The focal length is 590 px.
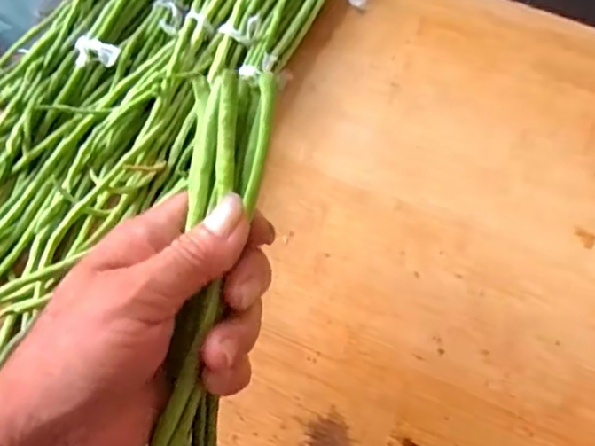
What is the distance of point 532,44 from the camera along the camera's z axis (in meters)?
0.55

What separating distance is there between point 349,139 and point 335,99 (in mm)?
39

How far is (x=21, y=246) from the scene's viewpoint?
392 mm

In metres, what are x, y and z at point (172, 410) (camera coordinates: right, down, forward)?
(-0.057, 0.084, 0.259)

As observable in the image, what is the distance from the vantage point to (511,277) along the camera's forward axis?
45.2cm

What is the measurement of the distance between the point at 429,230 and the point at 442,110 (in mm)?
109

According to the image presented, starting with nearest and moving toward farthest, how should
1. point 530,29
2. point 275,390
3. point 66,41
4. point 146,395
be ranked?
point 146,395
point 275,390
point 66,41
point 530,29

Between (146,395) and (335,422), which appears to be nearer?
(146,395)

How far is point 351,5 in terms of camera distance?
54.5cm

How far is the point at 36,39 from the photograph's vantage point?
1.513 feet

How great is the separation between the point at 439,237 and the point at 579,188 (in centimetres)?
12.0

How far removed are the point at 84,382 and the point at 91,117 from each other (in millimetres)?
268

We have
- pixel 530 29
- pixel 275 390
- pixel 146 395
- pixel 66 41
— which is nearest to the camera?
pixel 146 395

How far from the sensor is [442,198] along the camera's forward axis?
475mm

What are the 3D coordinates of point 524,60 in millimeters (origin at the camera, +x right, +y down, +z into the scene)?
(188, -140, 544)

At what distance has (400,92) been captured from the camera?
50.8 cm

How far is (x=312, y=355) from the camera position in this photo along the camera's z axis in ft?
1.33

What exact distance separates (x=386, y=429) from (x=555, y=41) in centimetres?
36.9

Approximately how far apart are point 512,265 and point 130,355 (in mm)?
317

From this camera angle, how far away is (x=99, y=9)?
47.1cm

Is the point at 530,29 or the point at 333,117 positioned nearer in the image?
the point at 333,117

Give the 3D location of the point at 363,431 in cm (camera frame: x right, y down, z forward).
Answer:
(3.9, 13.3, 39.2)

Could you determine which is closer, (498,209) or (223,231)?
(223,231)
